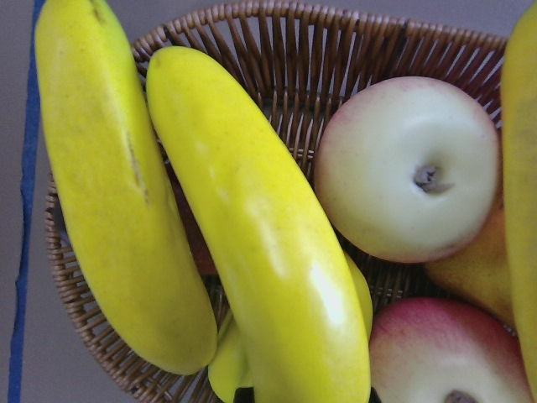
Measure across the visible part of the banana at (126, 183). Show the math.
True size ≈ 4.2 cm
Opposite edges: (61, 205), (164, 172)
Apparent size = √((164 - 61)² + (205 - 172)²) = 108 px
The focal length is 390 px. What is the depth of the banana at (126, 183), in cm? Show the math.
Depth = focal length × true size / apparent size = 390 × 4.2 / 108 = 15.2 cm
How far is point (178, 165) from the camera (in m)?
0.129
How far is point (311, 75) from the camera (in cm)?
20.0
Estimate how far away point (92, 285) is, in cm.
15.0
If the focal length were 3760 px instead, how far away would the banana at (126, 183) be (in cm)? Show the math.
Depth = focal length × true size / apparent size = 3760 × 4.2 / 108 = 146.2 cm
